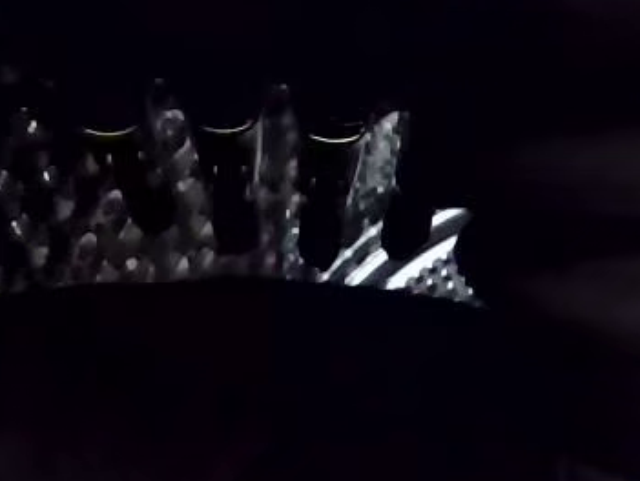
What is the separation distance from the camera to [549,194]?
0.190ft

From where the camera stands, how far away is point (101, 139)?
0.521 feet

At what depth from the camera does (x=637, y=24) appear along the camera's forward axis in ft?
0.145

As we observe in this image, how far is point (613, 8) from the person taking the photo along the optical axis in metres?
0.044

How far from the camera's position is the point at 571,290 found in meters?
0.063

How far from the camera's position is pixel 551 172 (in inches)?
2.22

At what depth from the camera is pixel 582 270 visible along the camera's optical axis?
6.1 centimetres

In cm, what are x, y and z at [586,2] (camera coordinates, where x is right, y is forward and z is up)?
(2.1, 4.5, 1.9)

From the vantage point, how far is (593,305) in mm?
62

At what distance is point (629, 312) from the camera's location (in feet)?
0.195
